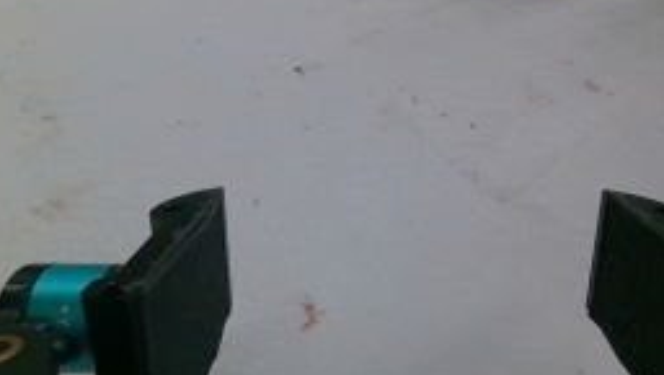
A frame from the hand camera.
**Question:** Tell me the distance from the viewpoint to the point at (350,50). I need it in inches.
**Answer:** Roughly 11.6 inches

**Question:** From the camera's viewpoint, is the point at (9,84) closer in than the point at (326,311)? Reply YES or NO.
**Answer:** NO

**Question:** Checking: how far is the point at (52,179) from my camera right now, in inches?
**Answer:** Roughly 8.9 inches

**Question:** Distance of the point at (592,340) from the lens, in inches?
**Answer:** Roughly 7.1 inches

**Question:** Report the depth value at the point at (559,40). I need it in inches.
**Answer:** Roughly 12.1 inches

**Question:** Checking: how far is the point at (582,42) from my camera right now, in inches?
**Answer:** Roughly 12.0 inches

